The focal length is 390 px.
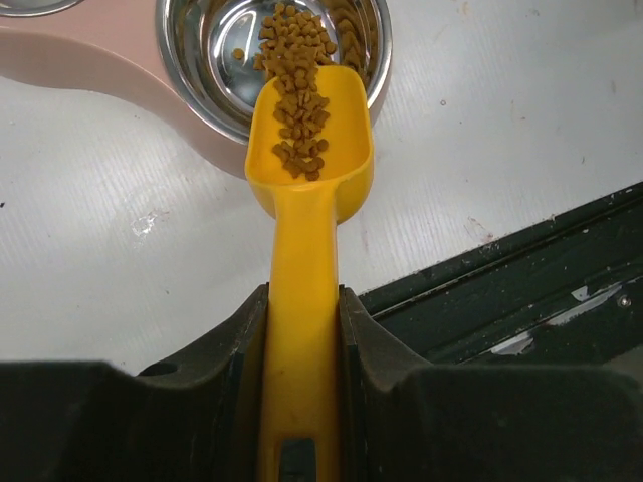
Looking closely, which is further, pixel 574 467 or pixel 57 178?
pixel 57 178

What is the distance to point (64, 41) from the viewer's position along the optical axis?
0.682 feet

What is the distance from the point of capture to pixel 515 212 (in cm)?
31.9

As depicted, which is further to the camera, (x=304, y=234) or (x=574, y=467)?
(x=304, y=234)

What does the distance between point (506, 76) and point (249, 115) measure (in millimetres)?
206

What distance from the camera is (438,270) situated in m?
0.312

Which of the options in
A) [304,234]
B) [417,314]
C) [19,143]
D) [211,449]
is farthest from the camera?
[417,314]

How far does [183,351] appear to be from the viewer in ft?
0.284

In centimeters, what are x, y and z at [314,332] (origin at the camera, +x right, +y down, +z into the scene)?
(-0.3, 2.6, 11.8)

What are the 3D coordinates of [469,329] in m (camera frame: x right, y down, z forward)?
(0.119, 0.069, 0.321)

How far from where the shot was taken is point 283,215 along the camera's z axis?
0.149 metres

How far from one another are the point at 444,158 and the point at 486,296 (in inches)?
4.66

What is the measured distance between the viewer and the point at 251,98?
10.20 inches

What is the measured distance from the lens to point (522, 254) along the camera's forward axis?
0.326 metres

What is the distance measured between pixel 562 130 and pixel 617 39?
3.51 inches

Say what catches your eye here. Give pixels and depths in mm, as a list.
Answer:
- bowl [206,60]: 243 mm
- scoop [306,236]: 142 mm

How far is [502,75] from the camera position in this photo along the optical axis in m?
0.307

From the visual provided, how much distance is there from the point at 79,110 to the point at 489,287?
0.328 m
